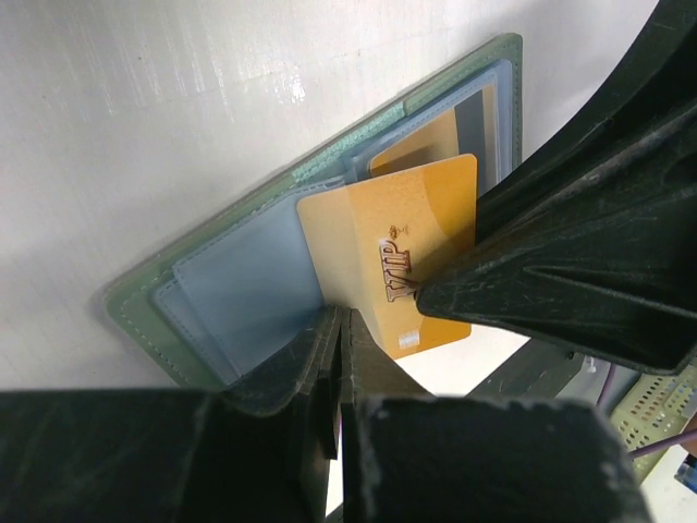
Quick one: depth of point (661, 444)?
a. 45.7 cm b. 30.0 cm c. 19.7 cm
a
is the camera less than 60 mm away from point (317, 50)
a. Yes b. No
b
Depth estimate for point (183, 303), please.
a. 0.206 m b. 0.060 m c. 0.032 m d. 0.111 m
d
